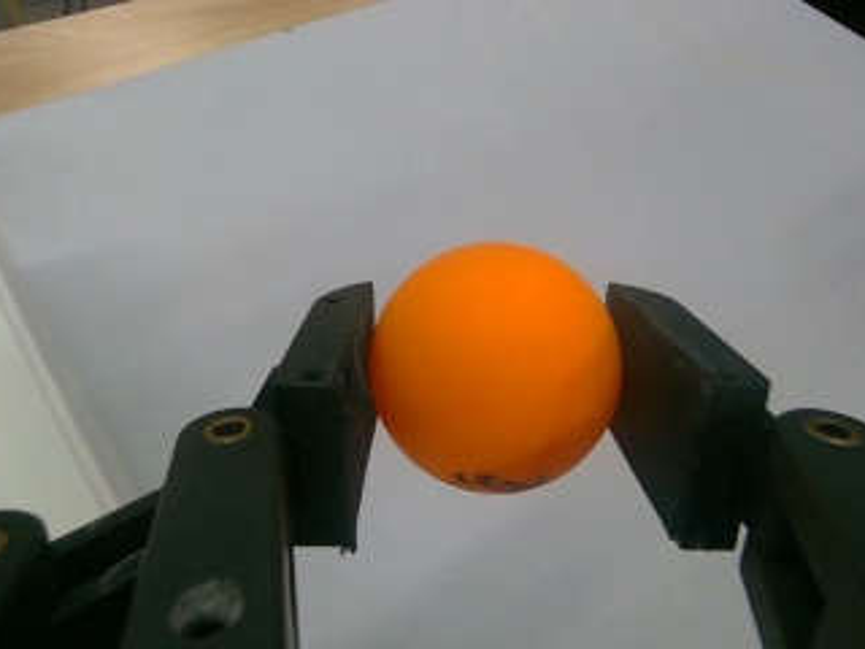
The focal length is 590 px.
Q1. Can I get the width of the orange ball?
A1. 1.5 inches

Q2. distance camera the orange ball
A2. 3.2 inches

